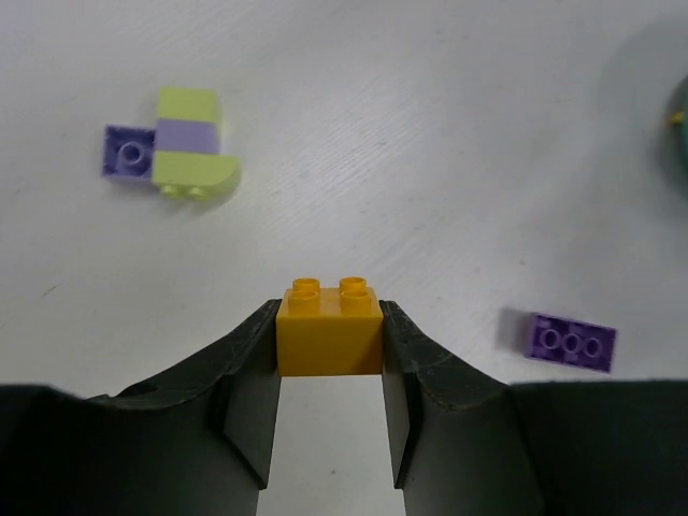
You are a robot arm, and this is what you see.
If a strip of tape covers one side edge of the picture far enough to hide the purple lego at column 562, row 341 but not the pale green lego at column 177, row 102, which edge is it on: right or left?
right
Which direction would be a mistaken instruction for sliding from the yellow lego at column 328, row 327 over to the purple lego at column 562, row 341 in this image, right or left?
left
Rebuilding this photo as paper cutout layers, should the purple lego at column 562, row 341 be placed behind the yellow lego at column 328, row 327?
yes
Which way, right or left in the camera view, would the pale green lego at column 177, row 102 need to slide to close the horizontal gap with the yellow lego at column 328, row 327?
right
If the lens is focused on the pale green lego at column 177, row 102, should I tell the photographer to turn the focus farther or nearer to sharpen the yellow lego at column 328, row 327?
nearer
